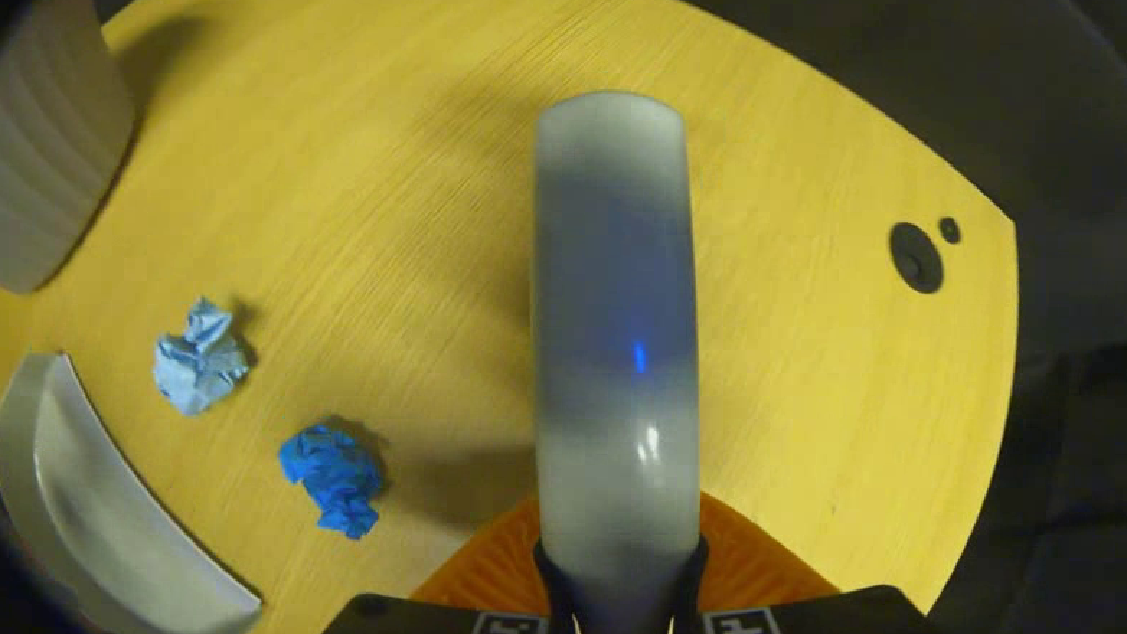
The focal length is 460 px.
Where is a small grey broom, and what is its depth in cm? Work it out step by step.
Position in the image: (611, 336)
Endpoints: (536, 453), (699, 448)
Size in the image = sqrt((699 - 536)^2 + (453 - 448)^2) = 163 px
Actual size ≈ 3.7 cm
Depth = focal length * actual size / size in the image = 460 * 3.7 / 163 = 10.4 cm
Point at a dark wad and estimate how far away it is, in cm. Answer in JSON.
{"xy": [333, 477], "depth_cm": 13.8}
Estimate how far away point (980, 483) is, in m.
0.24
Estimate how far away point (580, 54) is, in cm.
25.2
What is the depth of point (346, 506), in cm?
13.4
